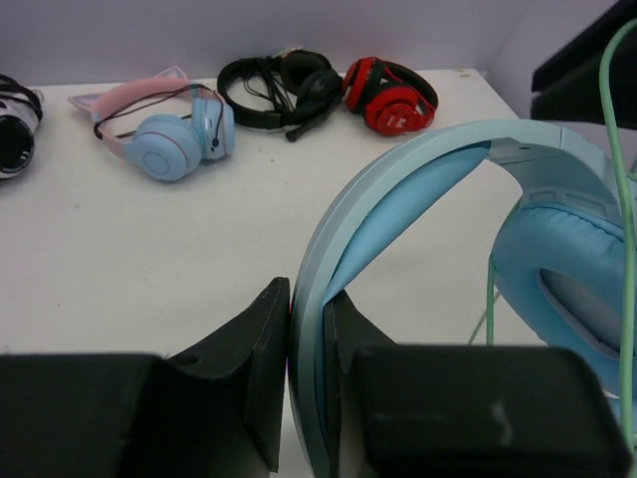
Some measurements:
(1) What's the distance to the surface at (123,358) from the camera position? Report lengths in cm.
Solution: 3.4cm
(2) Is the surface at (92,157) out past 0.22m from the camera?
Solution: Yep
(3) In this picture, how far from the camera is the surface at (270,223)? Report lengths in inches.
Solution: 20.1in
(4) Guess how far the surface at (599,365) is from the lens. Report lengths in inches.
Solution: 7.2in
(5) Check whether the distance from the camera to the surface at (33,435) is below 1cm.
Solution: Nope
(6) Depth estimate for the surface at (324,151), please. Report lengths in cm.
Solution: 60.8cm
